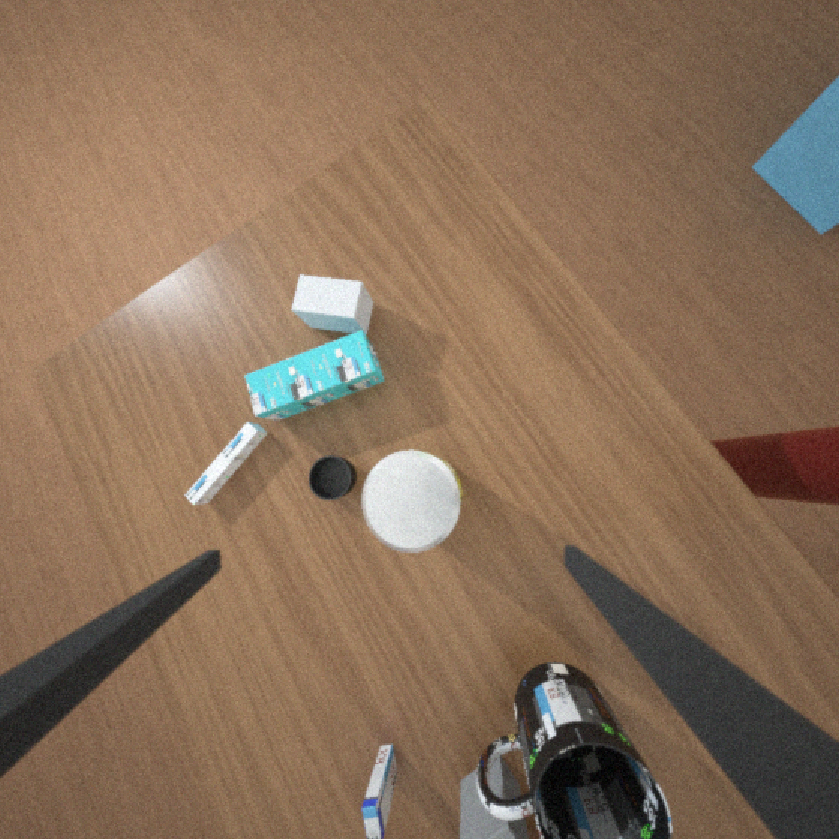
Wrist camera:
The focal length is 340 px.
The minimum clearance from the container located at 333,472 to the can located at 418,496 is 1.5 in.
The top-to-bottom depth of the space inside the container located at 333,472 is 0.8 in.
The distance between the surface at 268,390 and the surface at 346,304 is 4.7 in.
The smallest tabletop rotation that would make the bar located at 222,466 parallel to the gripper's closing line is 49°.
